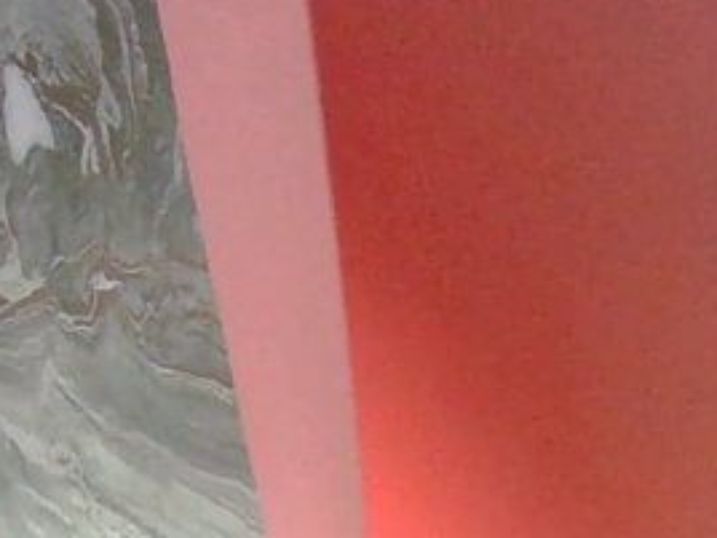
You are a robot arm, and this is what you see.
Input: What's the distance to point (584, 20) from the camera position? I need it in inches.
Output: about 3.7 inches
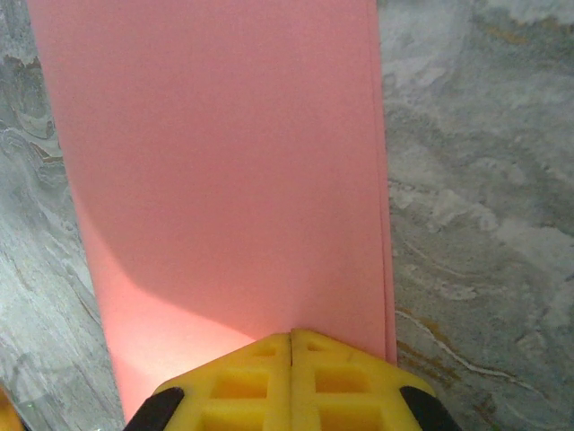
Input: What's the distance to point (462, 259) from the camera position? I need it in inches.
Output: about 2.5 inches
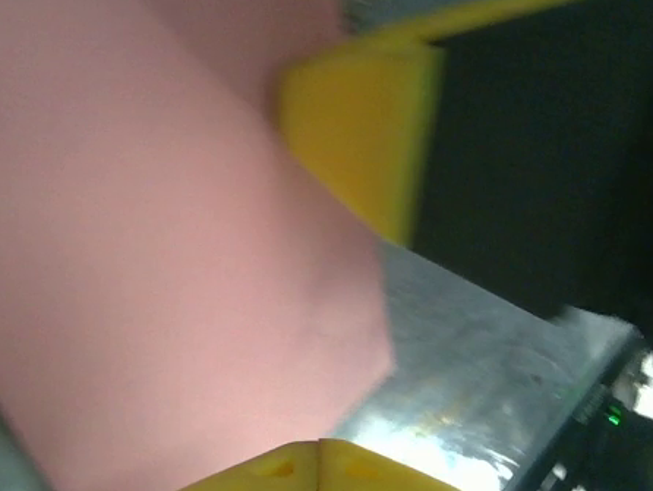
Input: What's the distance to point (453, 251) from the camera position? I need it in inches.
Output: about 4.1 inches
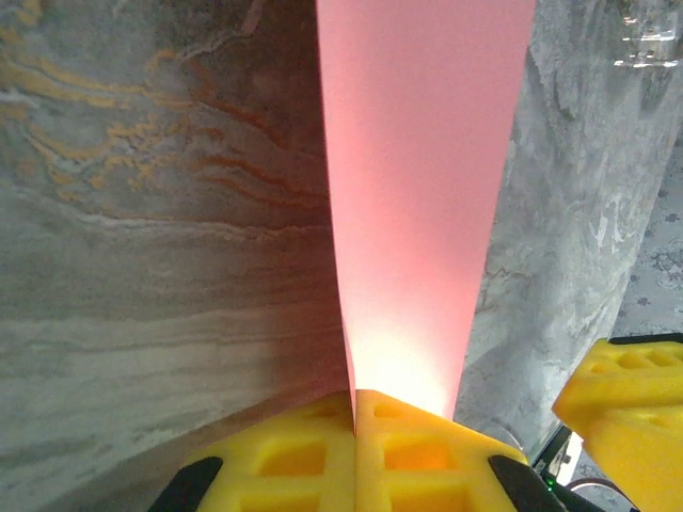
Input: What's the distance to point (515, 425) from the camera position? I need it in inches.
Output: about 10.9 inches
